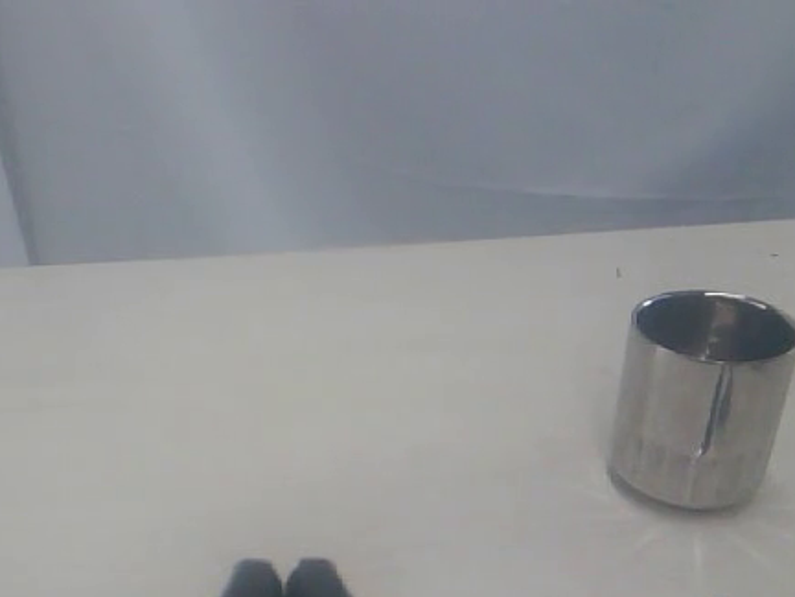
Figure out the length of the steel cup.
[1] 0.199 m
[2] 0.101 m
2
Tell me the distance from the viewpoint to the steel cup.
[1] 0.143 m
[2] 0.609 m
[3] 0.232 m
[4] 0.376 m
4
